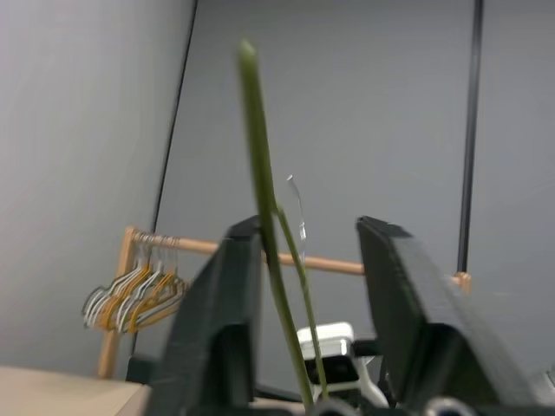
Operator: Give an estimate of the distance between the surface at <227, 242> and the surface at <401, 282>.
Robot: 4 cm or so.
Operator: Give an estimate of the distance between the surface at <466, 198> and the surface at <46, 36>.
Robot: 130 cm or so.
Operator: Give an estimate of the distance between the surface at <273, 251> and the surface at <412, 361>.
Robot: 4 cm or so.
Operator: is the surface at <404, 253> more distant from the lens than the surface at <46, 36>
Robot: No
